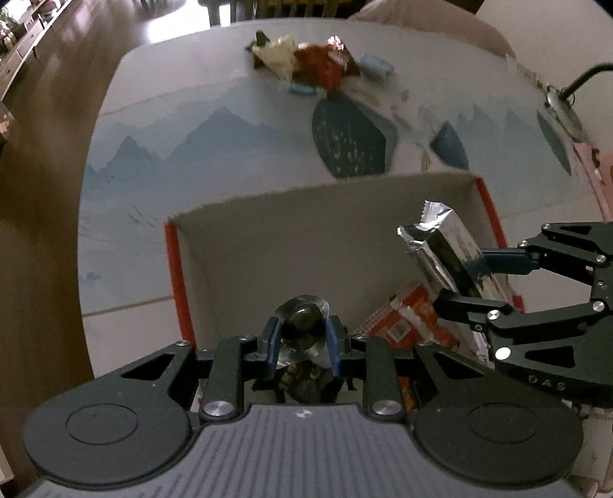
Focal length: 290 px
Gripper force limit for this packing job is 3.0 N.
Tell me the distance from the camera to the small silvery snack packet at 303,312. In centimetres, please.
14.5 centimetres
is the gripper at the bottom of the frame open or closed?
It's partly open, with its fingertips apart.
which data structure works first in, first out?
a queue
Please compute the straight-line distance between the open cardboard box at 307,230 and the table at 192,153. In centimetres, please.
16.4 centimetres
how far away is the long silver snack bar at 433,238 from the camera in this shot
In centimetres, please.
16.1 centimetres
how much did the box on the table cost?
can't tell from a photo
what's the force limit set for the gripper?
3.0 N
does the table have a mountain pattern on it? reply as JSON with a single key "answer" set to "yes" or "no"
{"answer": "yes"}
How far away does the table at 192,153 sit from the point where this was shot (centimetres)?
30.2 centimetres
